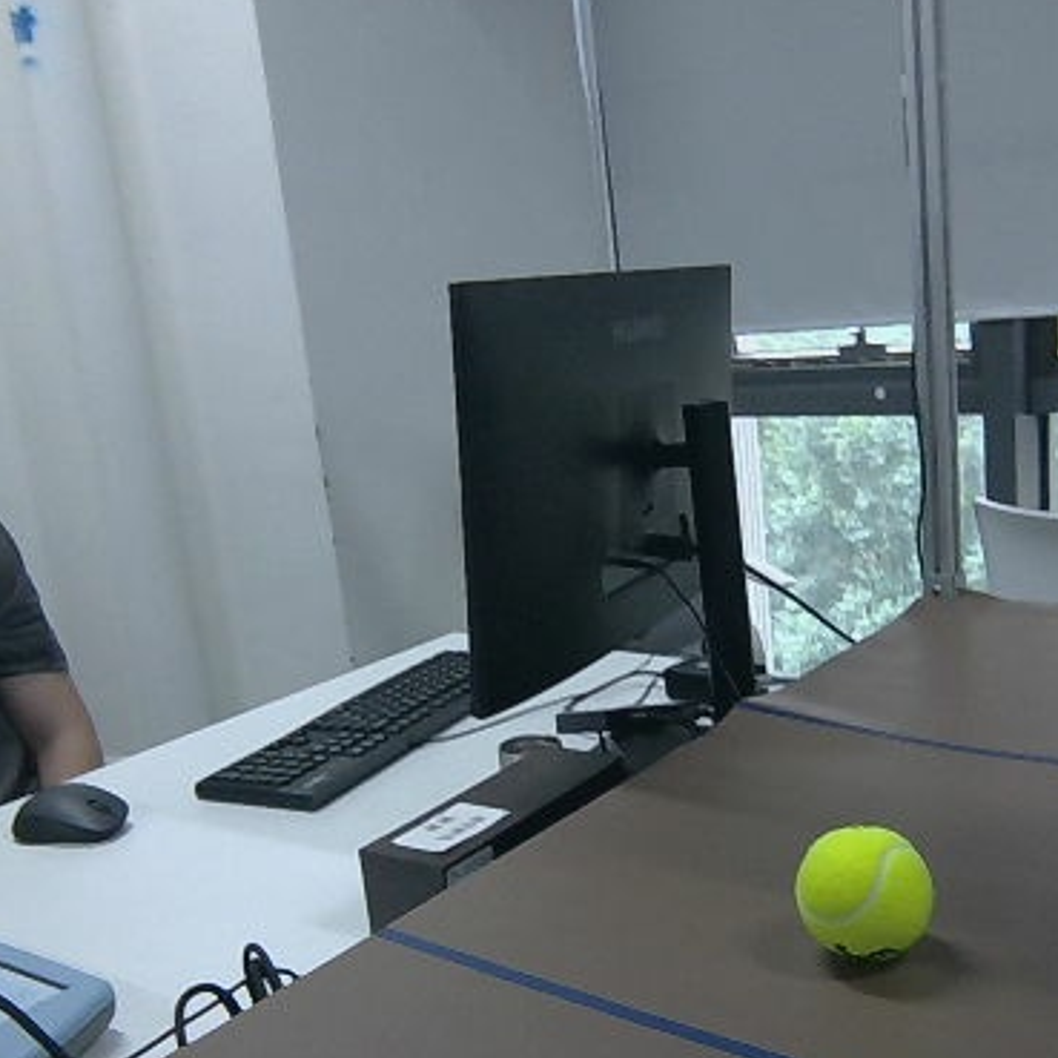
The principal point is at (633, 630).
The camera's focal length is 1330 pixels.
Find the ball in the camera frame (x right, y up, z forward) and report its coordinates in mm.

114, -122, 647

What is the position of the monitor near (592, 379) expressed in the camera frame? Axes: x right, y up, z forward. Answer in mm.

-34, 206, 1091

